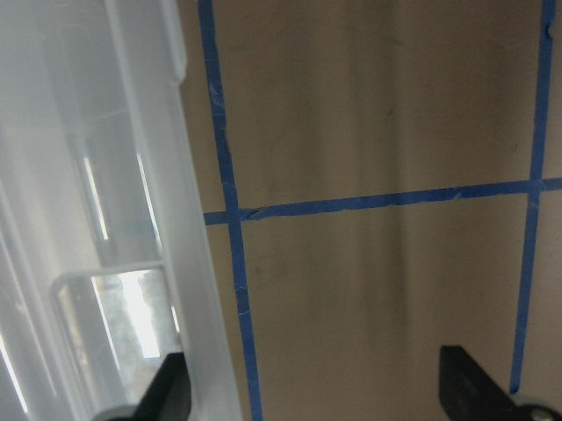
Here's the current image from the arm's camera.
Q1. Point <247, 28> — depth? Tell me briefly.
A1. Approximately 275 mm.

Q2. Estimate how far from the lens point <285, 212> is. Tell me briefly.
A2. Roughly 313 mm.

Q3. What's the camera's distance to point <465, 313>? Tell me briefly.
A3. I'd say 346 mm.

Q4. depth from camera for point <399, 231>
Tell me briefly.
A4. It's roughly 322 mm from the lens.

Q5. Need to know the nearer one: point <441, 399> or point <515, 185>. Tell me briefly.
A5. Looks like point <441, 399>.

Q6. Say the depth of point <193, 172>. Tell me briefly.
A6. Around 300 mm.

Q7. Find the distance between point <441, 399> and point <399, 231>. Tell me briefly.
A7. Best guess: 188 mm.

